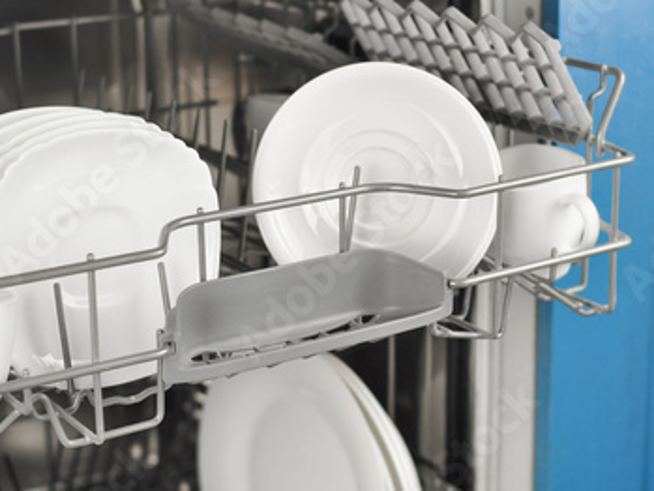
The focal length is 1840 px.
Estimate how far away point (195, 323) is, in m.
1.16
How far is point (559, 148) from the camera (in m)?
1.39
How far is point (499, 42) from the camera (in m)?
1.38
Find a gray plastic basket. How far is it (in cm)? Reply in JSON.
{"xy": [298, 313], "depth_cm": 120.1}
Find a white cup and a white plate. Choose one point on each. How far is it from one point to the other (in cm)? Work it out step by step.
White cup: pixel (546, 208), depth ≈ 132.5 cm
White plate: pixel (98, 223), depth ≈ 121.2 cm
Difference in the image plane ≈ 30.7 cm
Depth difference = 132.5 − 121.2 = 11.3 cm
Straight-line distance = √(difference in the image plane² + depth difference²) = √(30.7² + 11.3²) = 32.7 cm
